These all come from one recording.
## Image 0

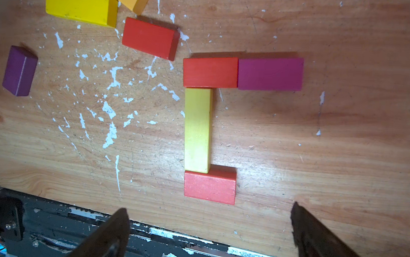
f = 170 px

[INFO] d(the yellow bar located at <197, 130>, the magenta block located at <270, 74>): 9 cm
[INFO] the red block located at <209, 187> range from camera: 20 cm
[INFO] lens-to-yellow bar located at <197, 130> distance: 19 cm
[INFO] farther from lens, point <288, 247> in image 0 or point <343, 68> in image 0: point <288, 247> in image 0
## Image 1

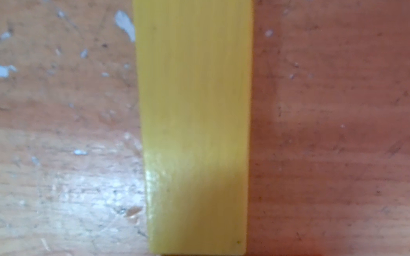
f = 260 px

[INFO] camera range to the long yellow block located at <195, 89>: 7 cm
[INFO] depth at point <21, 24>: 9 cm
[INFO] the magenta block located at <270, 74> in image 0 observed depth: 16 cm
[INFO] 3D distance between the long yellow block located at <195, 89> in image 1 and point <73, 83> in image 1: 4 cm
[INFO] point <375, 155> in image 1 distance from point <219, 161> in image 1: 5 cm
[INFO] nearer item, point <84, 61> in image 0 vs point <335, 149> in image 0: point <335, 149> in image 0
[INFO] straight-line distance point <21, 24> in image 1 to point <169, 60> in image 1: 5 cm
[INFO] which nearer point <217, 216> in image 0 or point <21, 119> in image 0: point <217, 216> in image 0
